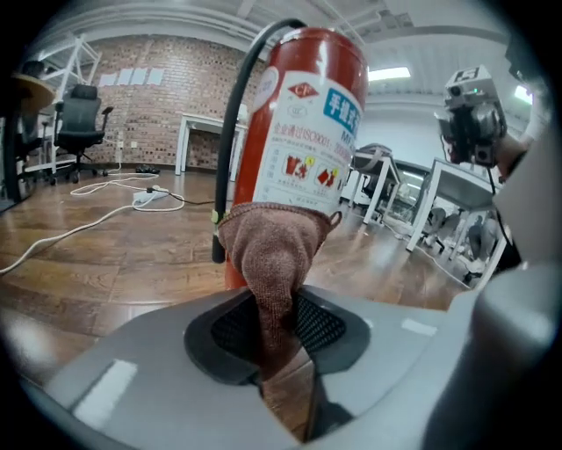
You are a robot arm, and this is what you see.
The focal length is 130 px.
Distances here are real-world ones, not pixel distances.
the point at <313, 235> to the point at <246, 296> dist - 7.2 cm
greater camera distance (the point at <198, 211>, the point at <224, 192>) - The point at <198, 211>
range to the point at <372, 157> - 105.8 cm
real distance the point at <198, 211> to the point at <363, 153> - 156.3 cm
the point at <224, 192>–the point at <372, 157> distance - 147.2 cm
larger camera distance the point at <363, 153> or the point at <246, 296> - The point at <363, 153>
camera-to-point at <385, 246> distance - 71.8 cm
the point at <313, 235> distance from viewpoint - 10.9 cm
